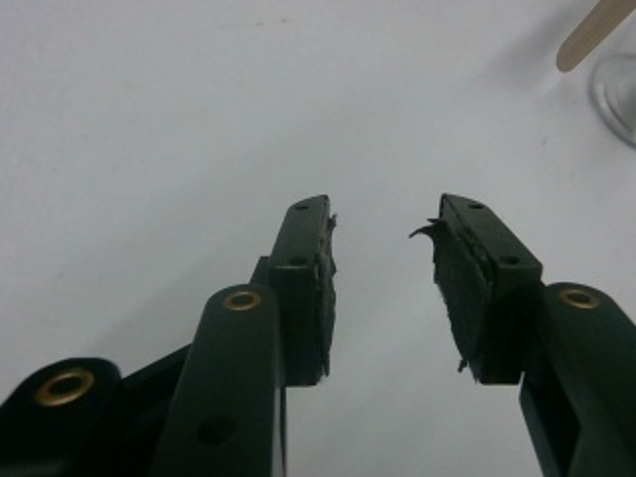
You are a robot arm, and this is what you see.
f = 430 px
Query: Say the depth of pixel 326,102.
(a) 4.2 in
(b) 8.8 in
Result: b
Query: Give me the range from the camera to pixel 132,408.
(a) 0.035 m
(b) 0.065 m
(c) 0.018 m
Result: b
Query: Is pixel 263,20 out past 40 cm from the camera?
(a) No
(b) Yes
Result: a
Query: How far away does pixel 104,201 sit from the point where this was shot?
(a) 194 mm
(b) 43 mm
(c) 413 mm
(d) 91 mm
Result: a
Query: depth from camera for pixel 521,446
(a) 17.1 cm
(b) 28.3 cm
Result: a
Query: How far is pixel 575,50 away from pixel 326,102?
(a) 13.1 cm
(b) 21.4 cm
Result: a
